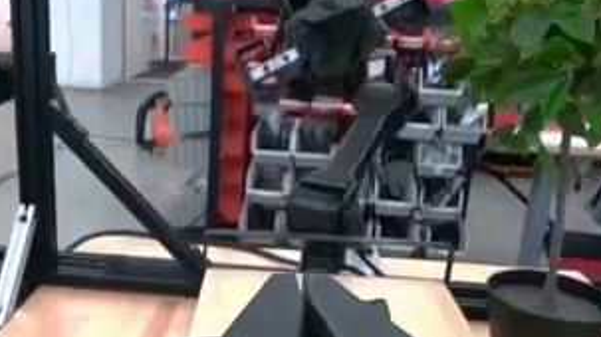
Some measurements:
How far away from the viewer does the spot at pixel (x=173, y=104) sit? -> 2.764 m from the camera.
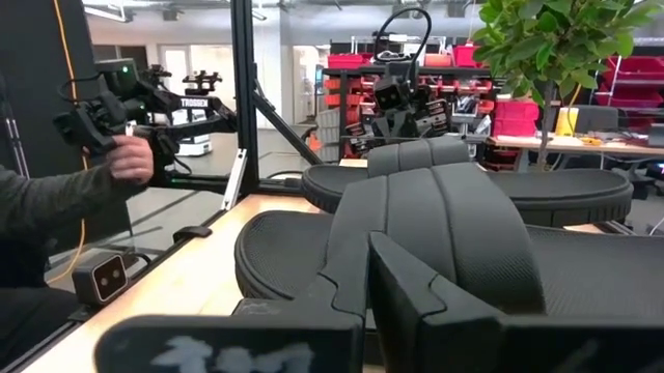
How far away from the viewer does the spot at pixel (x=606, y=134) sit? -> 2.177 m from the camera.
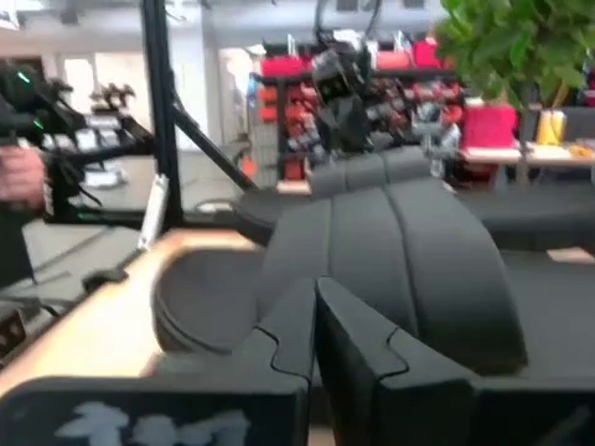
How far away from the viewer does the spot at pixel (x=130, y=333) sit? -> 0.427 m from the camera.
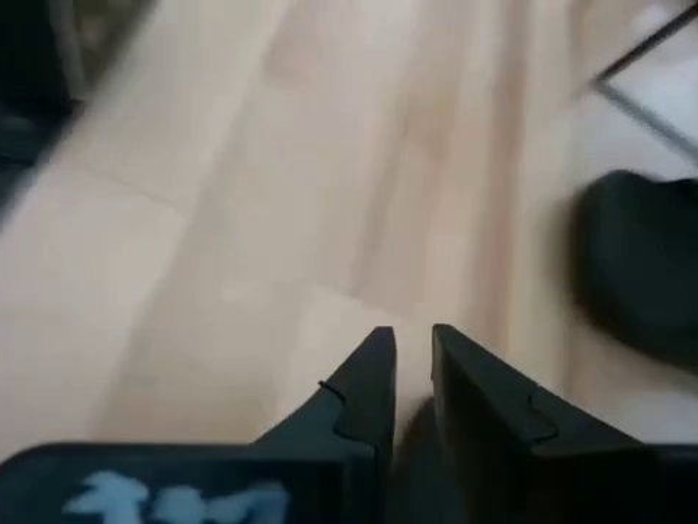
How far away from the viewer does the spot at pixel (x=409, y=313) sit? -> 0.186 m from the camera.
